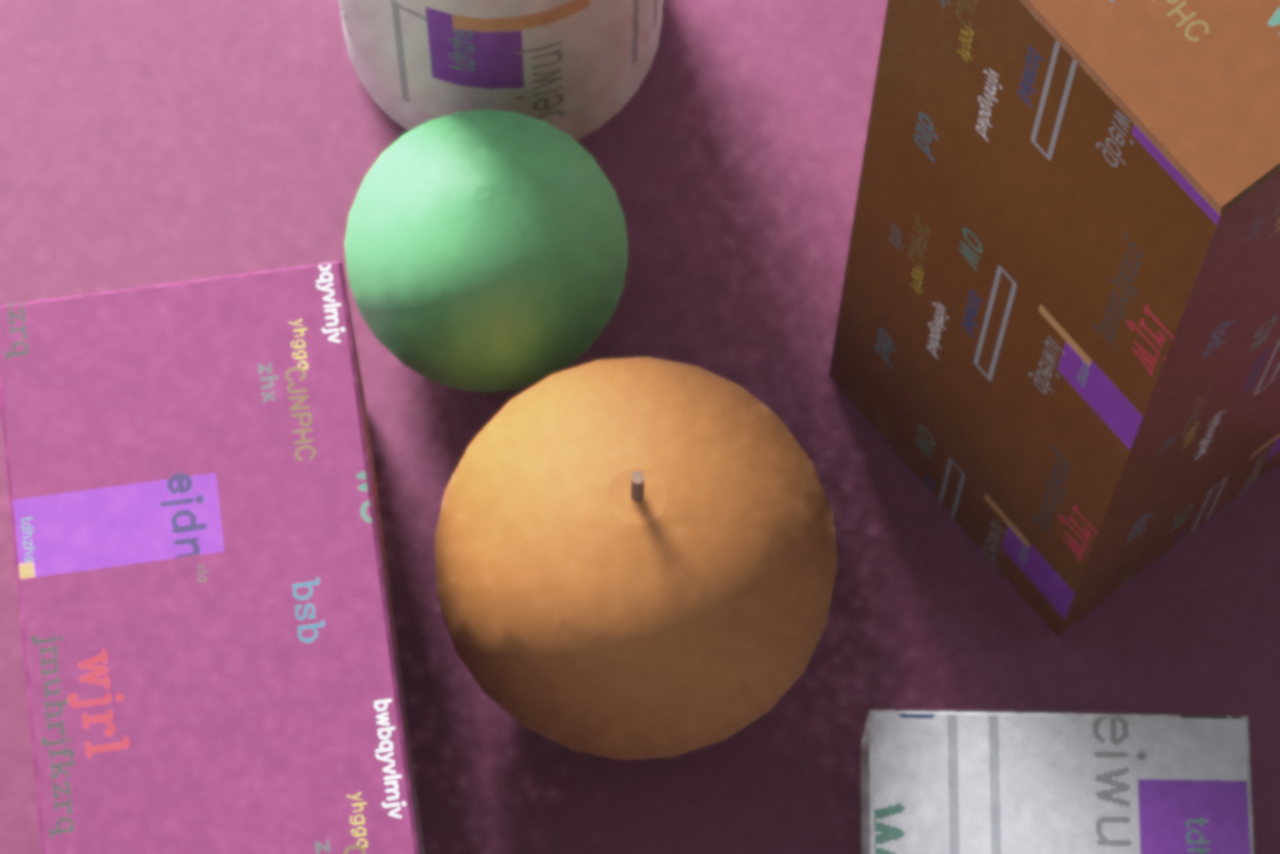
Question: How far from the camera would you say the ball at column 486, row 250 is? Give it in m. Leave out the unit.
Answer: 0.708

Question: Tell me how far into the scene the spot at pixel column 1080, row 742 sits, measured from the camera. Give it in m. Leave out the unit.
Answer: 0.703

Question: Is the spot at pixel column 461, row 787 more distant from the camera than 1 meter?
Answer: nope

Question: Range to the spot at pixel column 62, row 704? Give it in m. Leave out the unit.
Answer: 0.652

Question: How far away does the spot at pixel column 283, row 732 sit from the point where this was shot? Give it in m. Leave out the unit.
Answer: 0.651

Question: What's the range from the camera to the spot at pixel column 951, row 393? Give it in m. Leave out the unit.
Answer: 0.698

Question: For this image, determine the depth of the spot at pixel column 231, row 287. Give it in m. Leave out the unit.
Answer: 0.681

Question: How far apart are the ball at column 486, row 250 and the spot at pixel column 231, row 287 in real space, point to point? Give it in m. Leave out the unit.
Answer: 0.054

